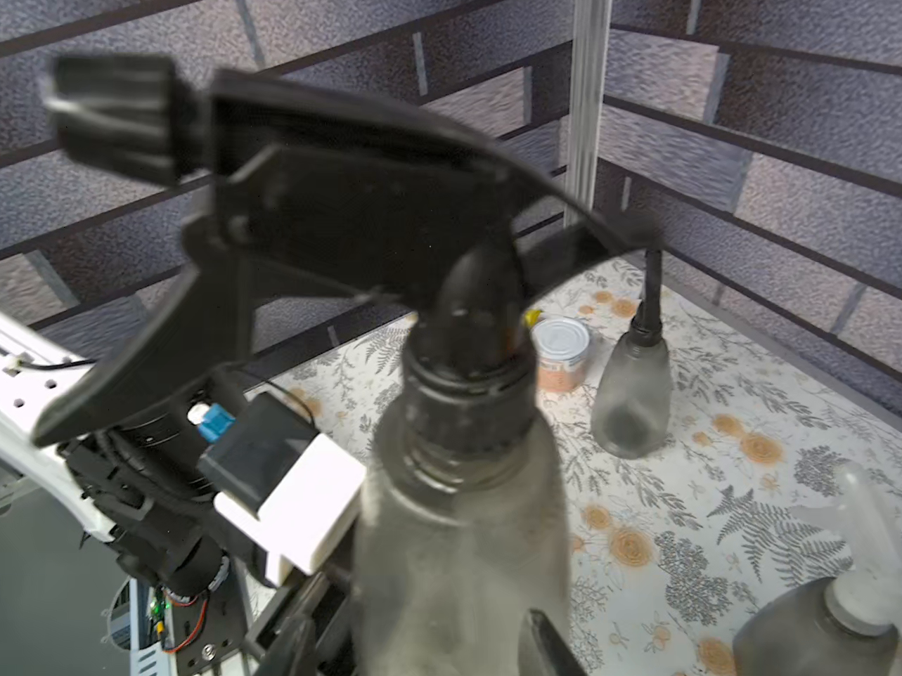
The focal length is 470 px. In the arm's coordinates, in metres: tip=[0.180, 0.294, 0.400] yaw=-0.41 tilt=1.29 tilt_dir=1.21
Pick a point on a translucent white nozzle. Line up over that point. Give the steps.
Translucent white nozzle: pixel (862, 529)
Going straight down, the gripper lands: below the image
Error right in the image ≈ 0.235 m
Error up in the image ≈ 0.111 m
Image right, in the arm's axes = (cos(yaw), sin(yaw)) = (cos(-0.41), sin(-0.41)) = (0.917, -0.399)
Image up, in the arm's axes = (-sin(yaw), cos(yaw)) = (0.399, 0.917)
Move = error right * image right + error up * image up = 0.235 * (0.917, -0.399) + 0.111 * (0.399, 0.917) = (0.260, 0.008) m
Goal = tip + move = (0.180, 0.294) + (0.260, 0.008) = (0.440, 0.302) m
Distance to move = sqrt(0.260^2 + 0.008^2) = 0.260 m
Lined up before moving (within 0.02 m)? 0.260 >= 0.02, so no
